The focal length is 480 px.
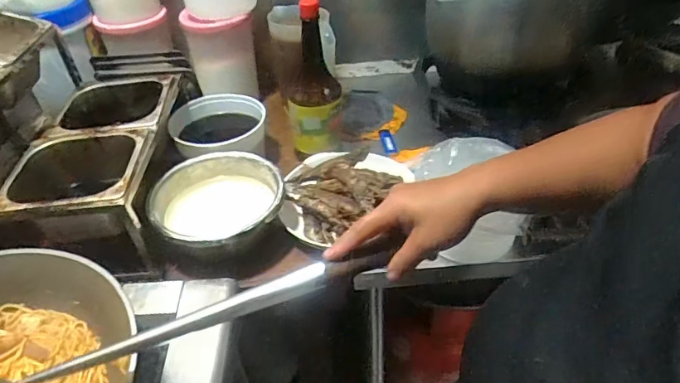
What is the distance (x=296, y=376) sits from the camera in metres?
1.216

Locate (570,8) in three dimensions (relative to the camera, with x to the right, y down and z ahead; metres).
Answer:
(0.396, -0.314, 0.820)

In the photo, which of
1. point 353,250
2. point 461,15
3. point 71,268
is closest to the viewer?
point 353,250

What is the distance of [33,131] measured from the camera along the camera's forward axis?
1020 mm

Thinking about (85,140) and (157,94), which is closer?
(85,140)

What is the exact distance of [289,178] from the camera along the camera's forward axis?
2.630 ft

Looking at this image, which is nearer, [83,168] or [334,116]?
[83,168]

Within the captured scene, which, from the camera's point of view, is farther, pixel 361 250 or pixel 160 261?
pixel 160 261

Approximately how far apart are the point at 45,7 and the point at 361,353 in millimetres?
1050

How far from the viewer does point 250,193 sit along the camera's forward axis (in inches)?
30.77

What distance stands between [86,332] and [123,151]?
0.290 m

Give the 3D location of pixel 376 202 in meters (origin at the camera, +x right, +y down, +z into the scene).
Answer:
(0.054, 0.017, 0.720)

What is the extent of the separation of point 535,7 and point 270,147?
54.7 cm

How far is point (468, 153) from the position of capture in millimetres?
712

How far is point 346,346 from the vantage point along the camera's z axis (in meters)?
1.228

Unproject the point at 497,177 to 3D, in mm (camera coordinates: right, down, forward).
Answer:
(136, -12, 415)

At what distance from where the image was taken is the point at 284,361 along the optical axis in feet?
3.970

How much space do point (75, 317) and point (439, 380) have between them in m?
0.762

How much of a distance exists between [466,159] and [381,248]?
0.342m

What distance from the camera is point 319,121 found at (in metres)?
0.827

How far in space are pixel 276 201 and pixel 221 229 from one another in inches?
5.51

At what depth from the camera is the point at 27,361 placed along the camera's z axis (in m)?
0.507

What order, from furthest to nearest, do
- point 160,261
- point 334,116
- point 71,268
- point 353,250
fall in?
1. point 334,116
2. point 160,261
3. point 71,268
4. point 353,250
